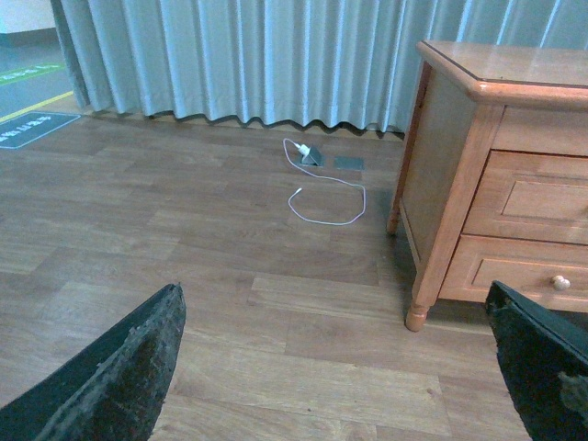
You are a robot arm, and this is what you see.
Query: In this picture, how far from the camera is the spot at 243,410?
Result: Estimated at 61.8 cm.
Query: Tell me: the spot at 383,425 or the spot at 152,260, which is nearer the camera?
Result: The spot at 383,425 is in front.
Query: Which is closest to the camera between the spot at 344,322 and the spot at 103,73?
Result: I'd say the spot at 344,322.
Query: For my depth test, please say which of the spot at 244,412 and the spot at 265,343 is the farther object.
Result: The spot at 265,343, I'd say.
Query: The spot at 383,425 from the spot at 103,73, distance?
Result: Close to 187.2 cm.
